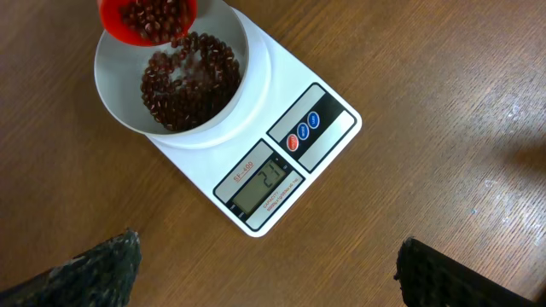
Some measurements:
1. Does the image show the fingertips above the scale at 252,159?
No.
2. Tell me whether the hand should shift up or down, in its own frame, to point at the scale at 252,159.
Go down.
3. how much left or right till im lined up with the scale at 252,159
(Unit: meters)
For the scale: 0.018 metres left.
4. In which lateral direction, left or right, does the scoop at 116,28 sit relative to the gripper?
Should be left.
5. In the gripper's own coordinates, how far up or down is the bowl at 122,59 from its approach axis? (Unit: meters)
It's 0.042 metres up in the gripper's frame.
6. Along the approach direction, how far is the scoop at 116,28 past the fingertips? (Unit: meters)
0.119 metres or so.
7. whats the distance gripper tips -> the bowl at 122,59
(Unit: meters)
Close to 0.216 metres.
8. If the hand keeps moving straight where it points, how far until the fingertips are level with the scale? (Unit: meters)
Around 0.156 metres forward.
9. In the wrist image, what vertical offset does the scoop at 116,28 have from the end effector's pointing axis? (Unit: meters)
Should be 0.067 metres up.
